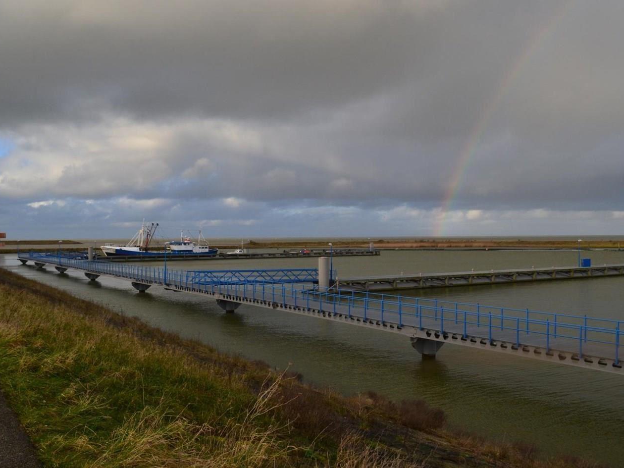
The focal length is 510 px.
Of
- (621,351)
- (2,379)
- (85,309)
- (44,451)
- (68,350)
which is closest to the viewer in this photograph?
(44,451)

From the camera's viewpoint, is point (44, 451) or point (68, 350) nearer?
point (44, 451)

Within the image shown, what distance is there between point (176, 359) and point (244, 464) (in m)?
6.32

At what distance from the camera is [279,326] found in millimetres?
27791

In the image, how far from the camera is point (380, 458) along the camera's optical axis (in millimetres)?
8095

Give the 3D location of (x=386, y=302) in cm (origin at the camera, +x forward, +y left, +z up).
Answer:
(2385, -352, -323)

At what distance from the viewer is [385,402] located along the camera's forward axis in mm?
12962

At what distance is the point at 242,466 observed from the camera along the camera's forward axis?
6.19m

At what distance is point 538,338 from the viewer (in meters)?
17.6

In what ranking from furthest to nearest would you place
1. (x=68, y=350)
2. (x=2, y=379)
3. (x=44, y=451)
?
1. (x=68, y=350)
2. (x=2, y=379)
3. (x=44, y=451)

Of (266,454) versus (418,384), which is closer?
(266,454)

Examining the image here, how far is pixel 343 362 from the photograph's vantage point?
773 inches

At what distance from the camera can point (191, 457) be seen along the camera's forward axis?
6.12 meters

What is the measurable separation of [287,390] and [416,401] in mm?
4529

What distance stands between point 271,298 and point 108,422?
70.8 ft

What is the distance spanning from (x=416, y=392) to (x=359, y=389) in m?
1.81

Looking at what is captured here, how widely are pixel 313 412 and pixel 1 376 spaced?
18.7ft

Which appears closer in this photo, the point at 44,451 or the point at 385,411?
the point at 44,451

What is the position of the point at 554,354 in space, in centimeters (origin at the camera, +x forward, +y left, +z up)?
(1556, -751, -373)

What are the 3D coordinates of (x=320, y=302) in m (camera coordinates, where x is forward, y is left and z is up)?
(25.26, -0.41, -3.44)

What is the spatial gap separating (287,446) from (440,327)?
1335 centimetres

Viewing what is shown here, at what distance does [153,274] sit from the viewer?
46526mm

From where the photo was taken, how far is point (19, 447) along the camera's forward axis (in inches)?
247
